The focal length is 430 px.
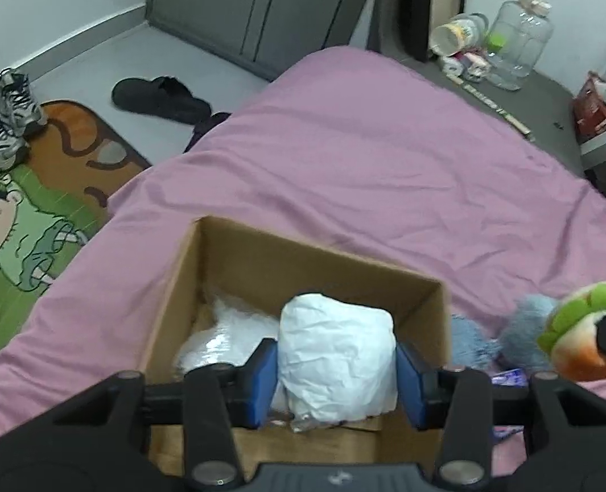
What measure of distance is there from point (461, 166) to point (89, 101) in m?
1.02

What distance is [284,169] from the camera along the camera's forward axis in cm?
39.1

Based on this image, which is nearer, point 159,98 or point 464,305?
point 464,305

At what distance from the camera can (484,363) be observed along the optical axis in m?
0.30

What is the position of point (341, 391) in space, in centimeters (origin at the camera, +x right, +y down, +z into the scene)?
(1.2, 4.6, 12.9)

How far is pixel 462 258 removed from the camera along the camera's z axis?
39.1 centimetres

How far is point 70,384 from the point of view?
235 mm

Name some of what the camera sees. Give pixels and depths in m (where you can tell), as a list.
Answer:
- clear plastic bag (215, 342)
- pink bed sheet (400, 165): 0.439 m
- open cardboard box (230, 262): 0.260 m

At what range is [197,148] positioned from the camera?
38.9cm

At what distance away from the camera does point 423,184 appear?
433 millimetres

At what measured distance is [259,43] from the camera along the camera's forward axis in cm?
122.7

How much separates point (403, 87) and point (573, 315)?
44.8 centimetres

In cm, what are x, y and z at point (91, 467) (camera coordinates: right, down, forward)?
(-3.6, 3.6, 5.7)

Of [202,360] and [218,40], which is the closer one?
[202,360]

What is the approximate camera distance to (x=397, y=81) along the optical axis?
1.762ft

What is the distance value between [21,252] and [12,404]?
0.66 m

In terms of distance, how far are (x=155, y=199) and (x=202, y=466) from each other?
1.025ft
